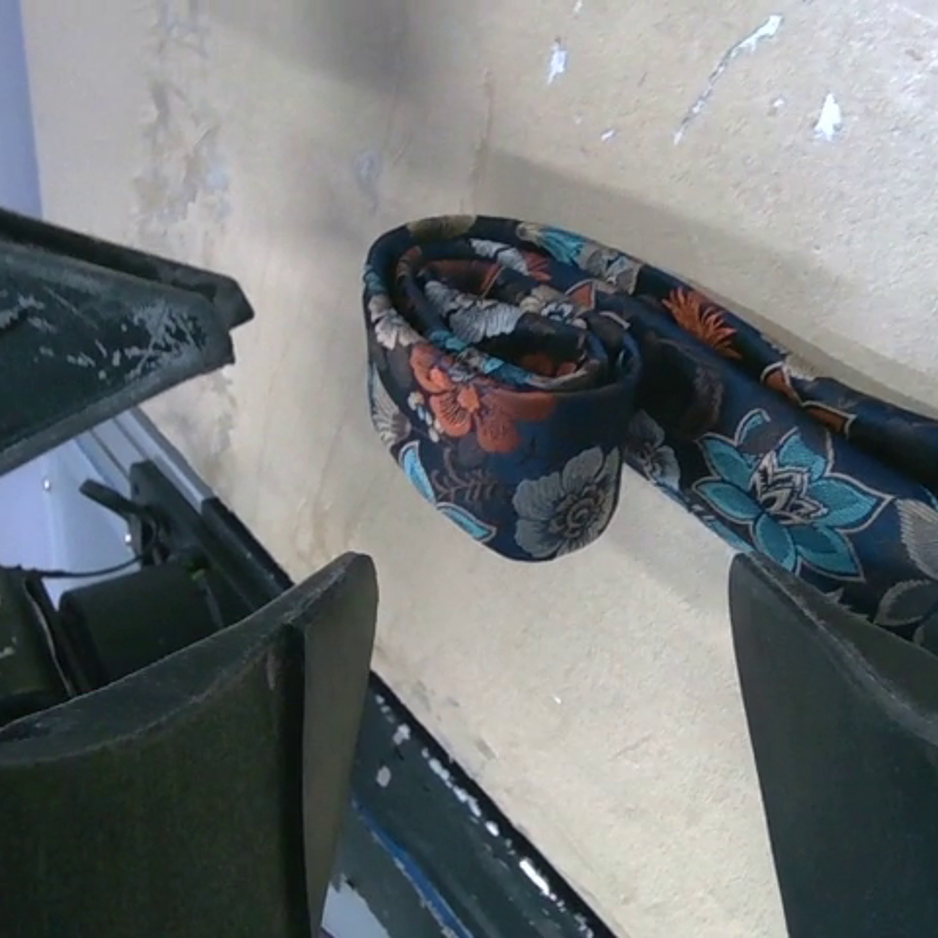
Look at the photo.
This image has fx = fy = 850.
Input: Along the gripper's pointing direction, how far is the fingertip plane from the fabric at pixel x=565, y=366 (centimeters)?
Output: 4.0 centimeters
